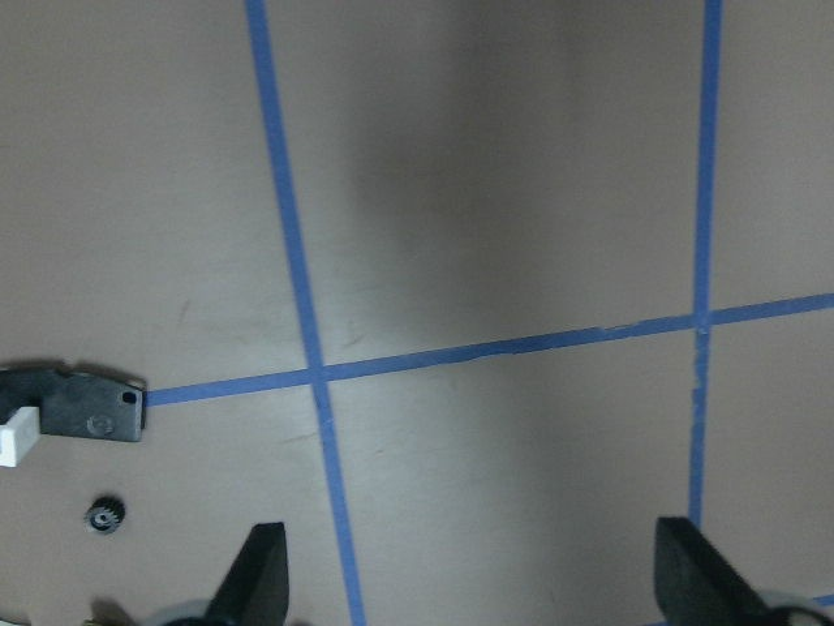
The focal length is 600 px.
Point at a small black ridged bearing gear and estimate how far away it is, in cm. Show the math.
Position in the image: (106, 515)
Edges: (90, 531), (119, 501)
Size in the image = √((119 - 90)² + (531 - 501)²) = 42 px
Physical size ≈ 2.7 cm
Depth = focal length × physical size / size in the image = 600 × 2.7 / 42 = 38.6 cm
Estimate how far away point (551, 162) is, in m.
0.340
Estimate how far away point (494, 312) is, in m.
0.365
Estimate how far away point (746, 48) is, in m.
0.329
